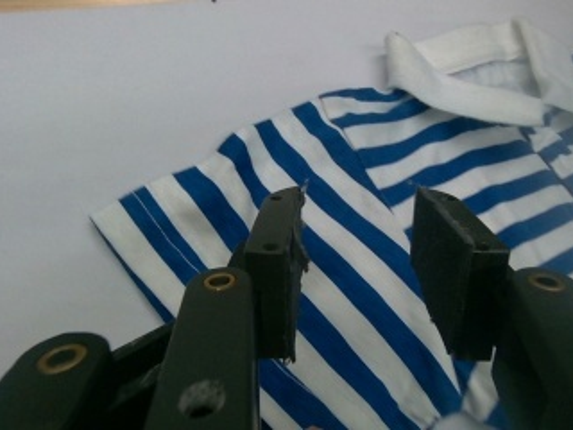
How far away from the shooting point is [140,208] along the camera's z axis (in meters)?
0.130

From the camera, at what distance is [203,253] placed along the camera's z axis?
0.415ft

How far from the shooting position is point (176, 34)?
17.8cm

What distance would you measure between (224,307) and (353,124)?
124mm

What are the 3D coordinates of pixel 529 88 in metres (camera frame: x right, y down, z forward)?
(0.141, -0.073, 0.213)

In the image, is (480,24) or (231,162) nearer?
(231,162)

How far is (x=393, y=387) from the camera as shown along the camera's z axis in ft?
0.379

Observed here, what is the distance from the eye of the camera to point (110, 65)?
16.1 centimetres

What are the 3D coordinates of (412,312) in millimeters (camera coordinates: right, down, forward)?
(43, 33, 128)

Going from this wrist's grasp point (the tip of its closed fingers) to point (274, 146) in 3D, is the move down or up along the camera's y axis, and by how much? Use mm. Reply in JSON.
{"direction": "up", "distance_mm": 29}

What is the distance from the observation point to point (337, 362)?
116 mm

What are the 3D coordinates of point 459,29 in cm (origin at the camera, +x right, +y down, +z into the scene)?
(10.6, -11.3, 22.9)

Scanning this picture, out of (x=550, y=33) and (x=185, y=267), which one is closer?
(x=185, y=267)

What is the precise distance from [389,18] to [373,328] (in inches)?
7.19

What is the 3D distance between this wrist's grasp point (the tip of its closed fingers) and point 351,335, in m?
0.038

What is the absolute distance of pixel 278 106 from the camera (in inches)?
6.56

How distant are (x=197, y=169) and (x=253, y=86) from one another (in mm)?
52

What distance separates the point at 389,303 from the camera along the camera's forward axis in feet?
0.420

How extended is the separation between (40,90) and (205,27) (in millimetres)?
76

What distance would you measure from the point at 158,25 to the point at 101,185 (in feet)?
0.287

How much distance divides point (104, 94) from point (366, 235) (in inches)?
4.40

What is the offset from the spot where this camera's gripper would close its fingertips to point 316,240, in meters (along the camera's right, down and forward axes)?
(-0.009, 0.007, 0.026)

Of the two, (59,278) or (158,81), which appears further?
(158,81)

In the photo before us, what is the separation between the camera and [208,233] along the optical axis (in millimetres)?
130

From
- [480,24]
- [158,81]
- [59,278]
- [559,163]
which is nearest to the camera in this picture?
[59,278]

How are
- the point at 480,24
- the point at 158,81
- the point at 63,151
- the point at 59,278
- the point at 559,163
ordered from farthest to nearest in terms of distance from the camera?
the point at 480,24
the point at 559,163
the point at 158,81
the point at 63,151
the point at 59,278

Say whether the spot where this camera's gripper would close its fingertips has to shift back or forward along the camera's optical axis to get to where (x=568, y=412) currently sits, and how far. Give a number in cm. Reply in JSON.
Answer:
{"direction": "back", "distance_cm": 6.4}
